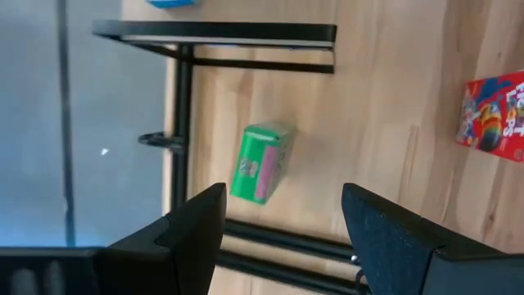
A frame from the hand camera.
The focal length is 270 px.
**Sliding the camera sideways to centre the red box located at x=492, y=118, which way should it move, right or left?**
Right.

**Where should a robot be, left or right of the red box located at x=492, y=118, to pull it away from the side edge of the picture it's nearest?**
Left.

